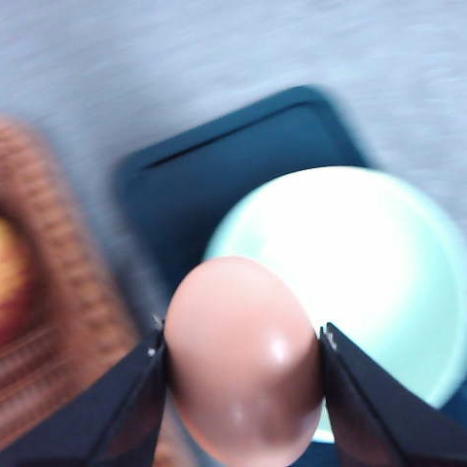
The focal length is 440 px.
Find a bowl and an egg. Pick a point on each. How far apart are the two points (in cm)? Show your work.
Bowl: at (381, 282), depth ≈ 26.9 cm
Egg: at (245, 358), depth ≈ 10.5 cm
Offset across the image ≈ 8.2 cm
Depth offset = 26.9 − 10.5 = 16.4 cm
Total distance = √(offset across the image² + depth offset²) = √(8.2² + 16.4²) = 18.3 cm
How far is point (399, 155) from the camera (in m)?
0.320
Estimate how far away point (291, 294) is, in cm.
11.8
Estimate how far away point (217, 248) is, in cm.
22.6
